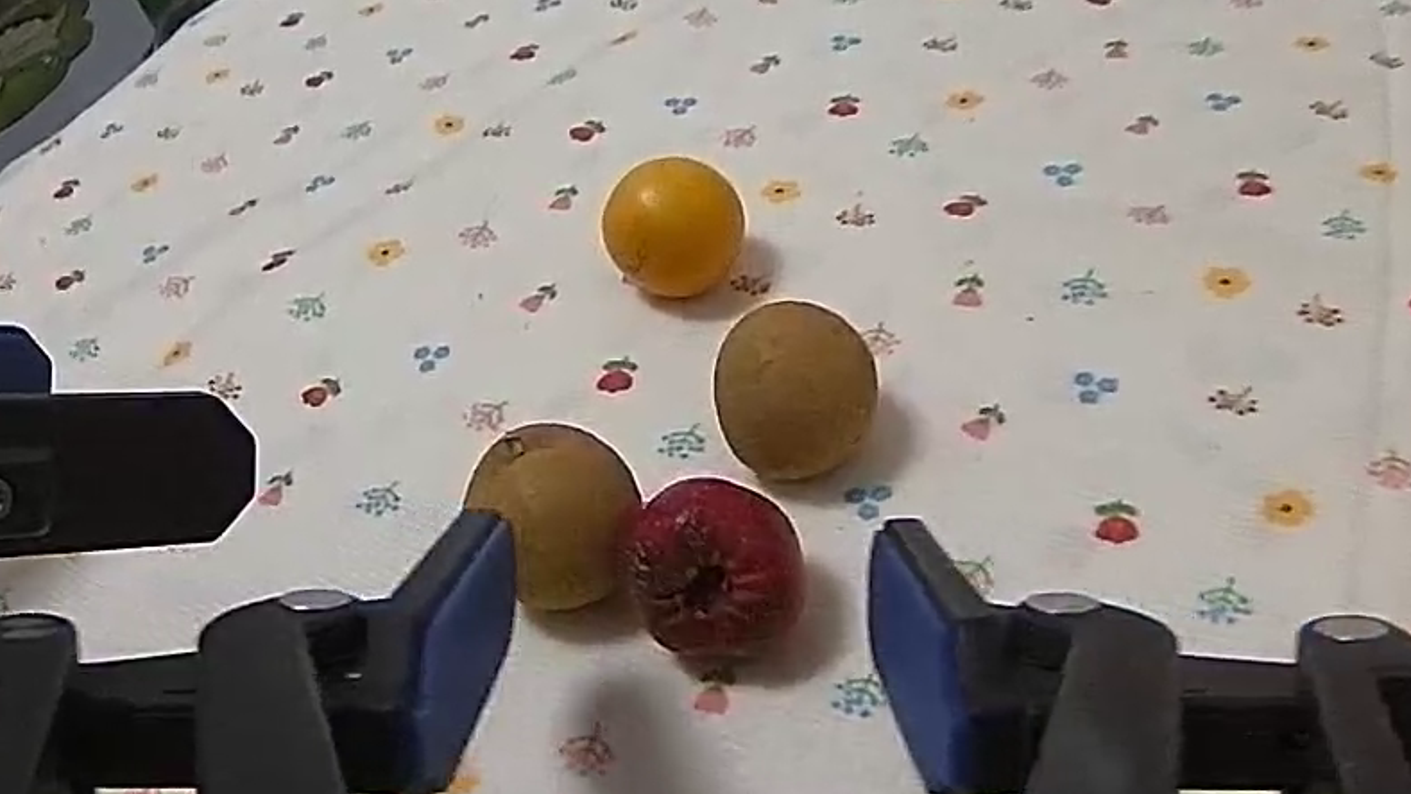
Q: Measure the width of the round brown fruit at 795,389 from the image. Give it in mm.
A: 24 millimetres
Q: Looking at the picture, what's the actual width of the wrinkled red fruit at 715,569 in mm?
A: 23 millimetres
Q: Not the length, the width: how wide is the orange at 674,228 in mm?
A: 26 millimetres
Q: Of the orange at 674,228 and the wrinkled red fruit at 715,569, which one is farther from the camera?
A: the orange
Q: From where this photo was taken, how far away is the worktop at 1189,45 in mm?
A: 280 millimetres
